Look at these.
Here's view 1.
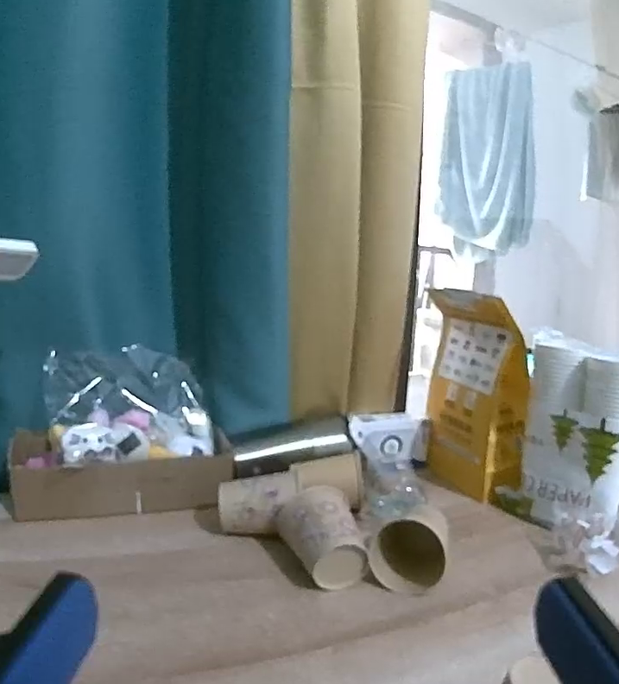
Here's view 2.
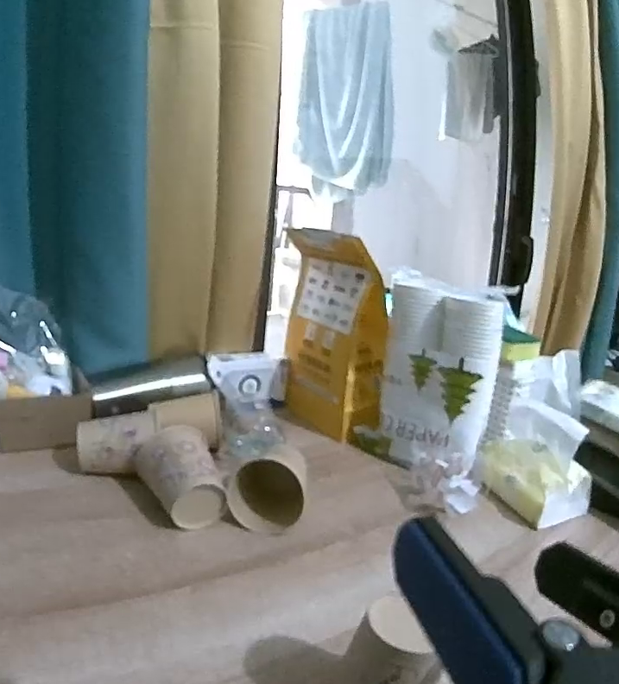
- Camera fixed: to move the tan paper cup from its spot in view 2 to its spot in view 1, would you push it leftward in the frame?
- no
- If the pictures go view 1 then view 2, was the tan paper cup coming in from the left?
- no
